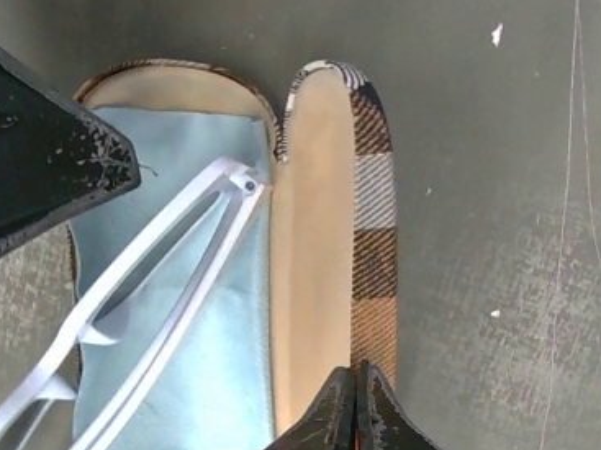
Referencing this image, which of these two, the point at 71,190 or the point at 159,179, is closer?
the point at 71,190

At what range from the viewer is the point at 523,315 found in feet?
0.688

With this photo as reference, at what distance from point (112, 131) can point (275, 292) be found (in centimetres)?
6.7

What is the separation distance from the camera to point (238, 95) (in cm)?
20.3

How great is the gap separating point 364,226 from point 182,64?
9.3cm

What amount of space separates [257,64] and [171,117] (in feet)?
0.103

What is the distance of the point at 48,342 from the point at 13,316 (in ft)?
0.047

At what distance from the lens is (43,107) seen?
148mm

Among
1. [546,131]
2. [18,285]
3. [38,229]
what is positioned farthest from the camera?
[18,285]

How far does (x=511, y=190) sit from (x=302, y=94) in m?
0.075

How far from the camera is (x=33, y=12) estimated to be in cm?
21.2

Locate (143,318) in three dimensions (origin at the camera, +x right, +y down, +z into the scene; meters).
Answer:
(-0.049, 0.029, 0.205)

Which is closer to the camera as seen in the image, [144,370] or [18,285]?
[144,370]

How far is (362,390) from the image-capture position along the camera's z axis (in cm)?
12.4

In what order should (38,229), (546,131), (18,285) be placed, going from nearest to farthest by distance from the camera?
(38,229), (546,131), (18,285)

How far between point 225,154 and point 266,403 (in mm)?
78

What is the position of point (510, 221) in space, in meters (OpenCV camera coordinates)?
(0.069, -0.001, 0.206)

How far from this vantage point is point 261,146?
0.663ft

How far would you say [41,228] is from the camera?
0.147 metres

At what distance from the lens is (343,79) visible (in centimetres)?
15.4

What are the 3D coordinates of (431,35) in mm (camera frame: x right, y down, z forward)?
(41, -58, 201)

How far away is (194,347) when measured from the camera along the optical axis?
0.203 meters

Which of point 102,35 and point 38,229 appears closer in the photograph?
point 38,229
